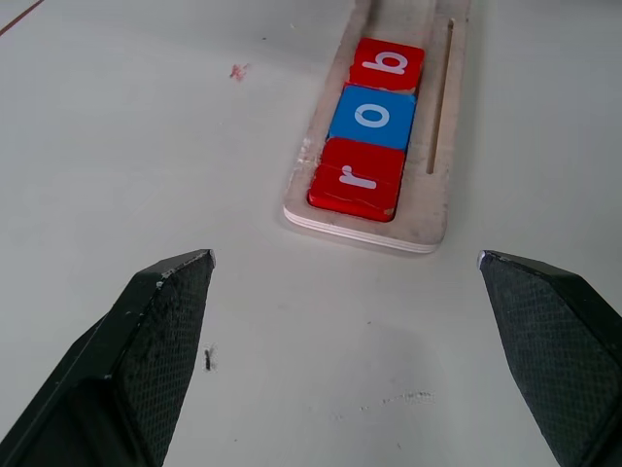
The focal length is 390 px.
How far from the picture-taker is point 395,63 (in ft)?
0.570

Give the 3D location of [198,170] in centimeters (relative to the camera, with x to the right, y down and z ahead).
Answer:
(-4.7, -2.7, 16.0)

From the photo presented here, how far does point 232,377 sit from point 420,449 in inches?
2.37

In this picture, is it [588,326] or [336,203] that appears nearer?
[588,326]

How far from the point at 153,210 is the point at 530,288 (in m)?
0.131

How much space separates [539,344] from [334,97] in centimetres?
13.1

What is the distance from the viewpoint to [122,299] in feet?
0.227

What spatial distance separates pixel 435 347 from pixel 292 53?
0.156 m

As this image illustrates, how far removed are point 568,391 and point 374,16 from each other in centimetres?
20.0

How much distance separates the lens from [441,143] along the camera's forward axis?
0.522 ft

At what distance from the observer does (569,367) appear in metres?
0.068

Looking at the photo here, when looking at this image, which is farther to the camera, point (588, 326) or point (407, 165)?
point (407, 165)

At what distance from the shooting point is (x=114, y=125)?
17.2 centimetres

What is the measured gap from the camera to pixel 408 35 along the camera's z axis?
19.6 cm

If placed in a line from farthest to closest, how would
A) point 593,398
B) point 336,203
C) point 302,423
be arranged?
point 336,203 → point 302,423 → point 593,398

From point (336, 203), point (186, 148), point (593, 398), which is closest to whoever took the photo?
point (593, 398)

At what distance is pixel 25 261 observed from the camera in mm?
139

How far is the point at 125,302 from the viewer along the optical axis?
0.225ft

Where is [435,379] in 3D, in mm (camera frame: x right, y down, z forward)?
(40, 46, 121)

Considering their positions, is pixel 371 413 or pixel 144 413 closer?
pixel 144 413

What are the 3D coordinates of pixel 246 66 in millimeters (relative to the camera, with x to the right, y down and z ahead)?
(-32, -85, 191)

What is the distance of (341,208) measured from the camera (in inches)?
5.52

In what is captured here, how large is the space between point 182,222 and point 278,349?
62 mm
